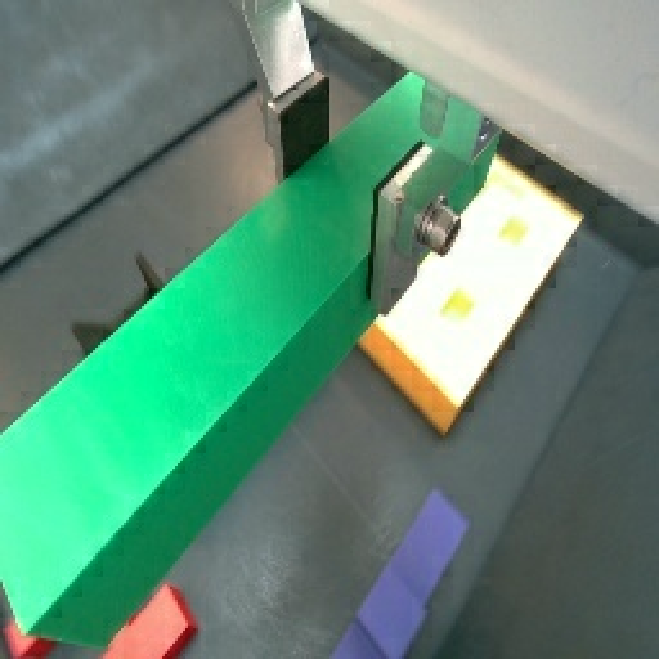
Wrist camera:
The photo places pixel 189,477 at a depth of 11.3 cm.
The distance from the camera to pixel 554,598 exceeds that to pixel 397,637 by 5.0 cm.
The difference in camera distance, pixel 124,315 minus pixel 351,248, is 30.0 cm.
Pixel 122,111 has a depth from the camera of 52.6 cm.
Pixel 178,544 lies at a distance from pixel 397,637 of about 16.3 cm.
